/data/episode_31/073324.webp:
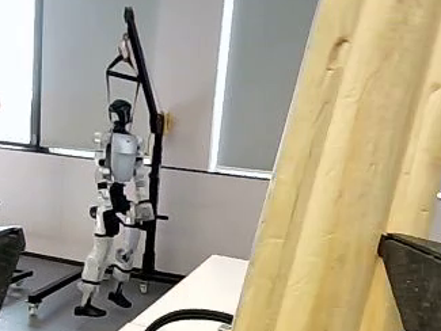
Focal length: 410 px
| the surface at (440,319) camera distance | 7.3 cm |
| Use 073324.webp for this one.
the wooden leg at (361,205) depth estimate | 9.5 cm |
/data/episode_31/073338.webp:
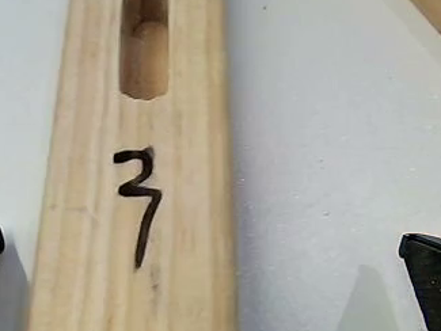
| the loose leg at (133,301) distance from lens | 7.4 cm |
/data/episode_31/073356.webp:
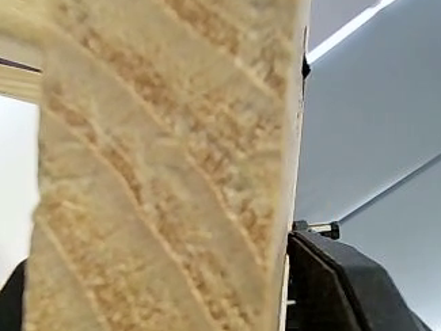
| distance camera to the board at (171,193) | 5.8 cm |
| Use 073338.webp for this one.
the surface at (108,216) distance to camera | 7.8 cm |
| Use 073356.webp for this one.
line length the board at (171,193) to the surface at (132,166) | 0.7 cm |
